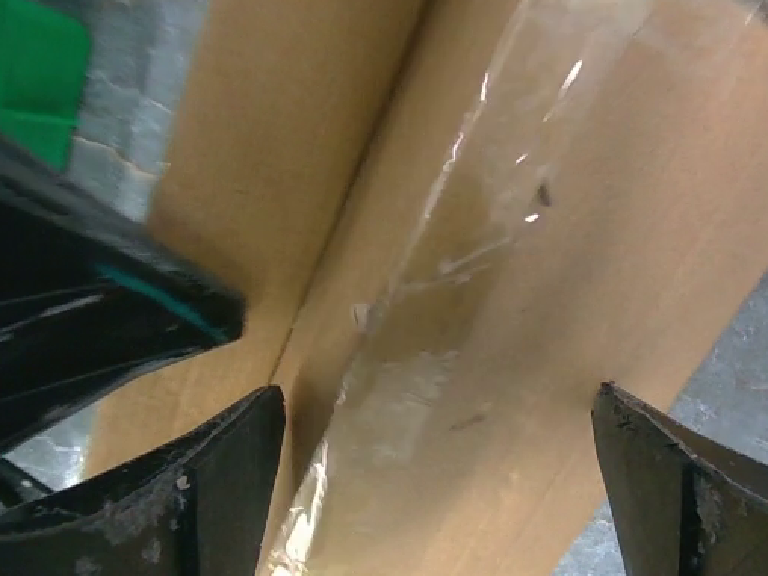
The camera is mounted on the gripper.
Q: Would a 0.07 meters advance of the TCP along its approach vector fall short of the green crate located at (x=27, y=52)?
A: yes
Q: Camera view: the box located at (x=558, y=229) left or right of the gripper?
A: right
Q: State whether the green crate appears left or right of the gripper.
A: left
Q: how far forward along the gripper's axis is the box located at (x=558, y=229) relative to the finger tips
A rough figure will do.
A: 0.01 meters
